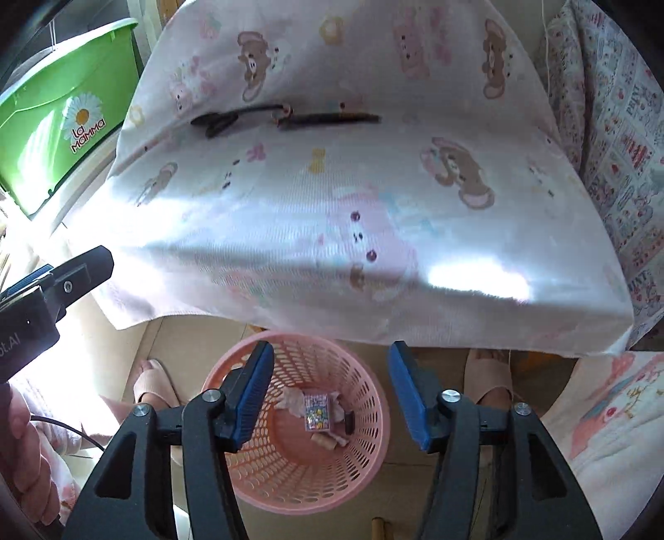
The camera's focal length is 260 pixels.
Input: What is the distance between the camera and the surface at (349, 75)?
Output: 19.9 cm
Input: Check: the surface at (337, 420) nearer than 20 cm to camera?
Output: Nope
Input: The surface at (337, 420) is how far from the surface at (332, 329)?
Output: 37.0 cm
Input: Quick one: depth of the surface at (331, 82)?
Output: 20.6 cm
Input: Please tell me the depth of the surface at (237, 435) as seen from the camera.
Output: 6.2 cm
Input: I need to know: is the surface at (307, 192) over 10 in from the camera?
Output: Nope
